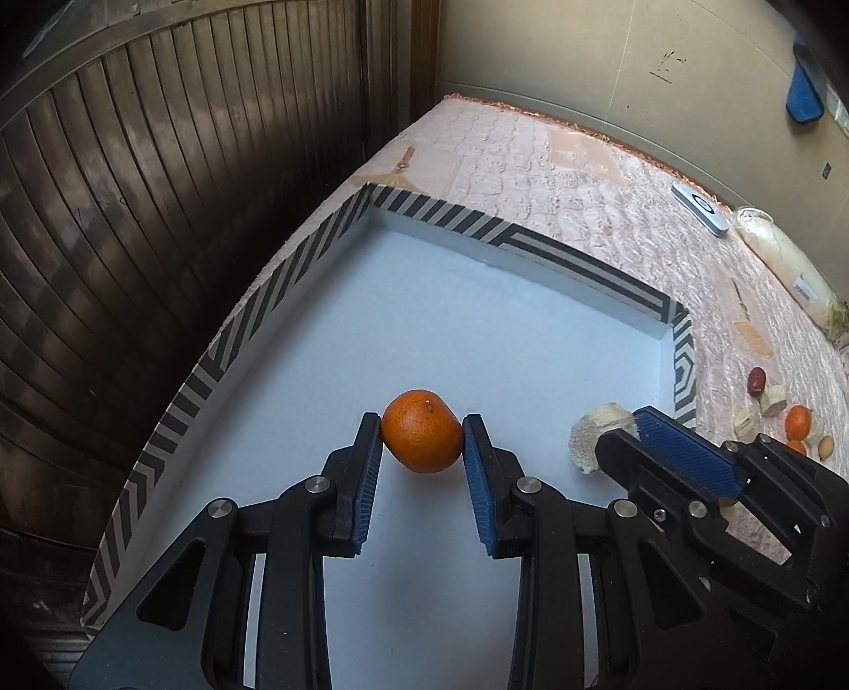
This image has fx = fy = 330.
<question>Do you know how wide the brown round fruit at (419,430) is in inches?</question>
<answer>1.0</answer>
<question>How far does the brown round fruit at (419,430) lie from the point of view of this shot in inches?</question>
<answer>4.2</answer>
